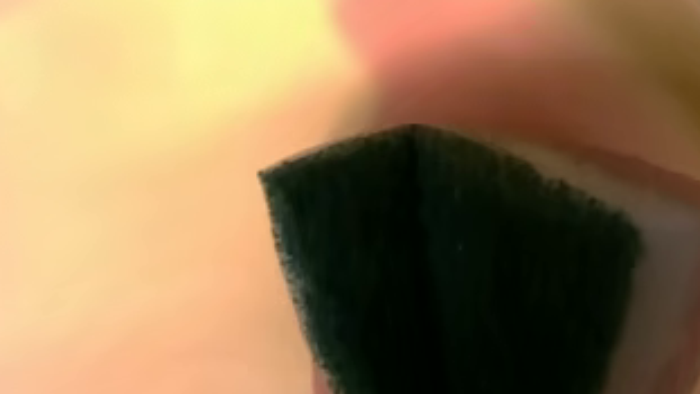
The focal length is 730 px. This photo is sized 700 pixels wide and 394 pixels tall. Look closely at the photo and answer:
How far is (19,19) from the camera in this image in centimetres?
12.6

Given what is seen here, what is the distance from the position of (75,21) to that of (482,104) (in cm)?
6.6

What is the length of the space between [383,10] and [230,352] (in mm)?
57

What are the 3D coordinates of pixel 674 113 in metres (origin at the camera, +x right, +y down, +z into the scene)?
(0.045, -0.012, 0.097)

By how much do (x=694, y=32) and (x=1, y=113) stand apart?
4.23 inches

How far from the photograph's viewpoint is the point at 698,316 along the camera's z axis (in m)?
0.095

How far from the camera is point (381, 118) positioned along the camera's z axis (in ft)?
0.360

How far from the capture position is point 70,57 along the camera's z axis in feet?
0.405

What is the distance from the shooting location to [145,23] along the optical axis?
0.120 metres

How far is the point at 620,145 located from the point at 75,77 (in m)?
0.085

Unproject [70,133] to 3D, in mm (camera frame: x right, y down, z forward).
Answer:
(-44, -10, 123)

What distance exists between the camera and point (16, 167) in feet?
0.412

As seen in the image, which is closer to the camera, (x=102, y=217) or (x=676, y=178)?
(x=676, y=178)

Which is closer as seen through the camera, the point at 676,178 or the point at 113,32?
the point at 676,178

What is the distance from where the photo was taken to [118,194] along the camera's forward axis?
4.76 inches

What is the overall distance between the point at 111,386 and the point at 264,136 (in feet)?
0.154

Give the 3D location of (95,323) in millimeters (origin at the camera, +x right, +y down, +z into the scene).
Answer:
(-40, 20, 121)

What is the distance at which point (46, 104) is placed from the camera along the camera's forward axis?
0.124 m

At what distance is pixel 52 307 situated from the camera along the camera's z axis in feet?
0.405
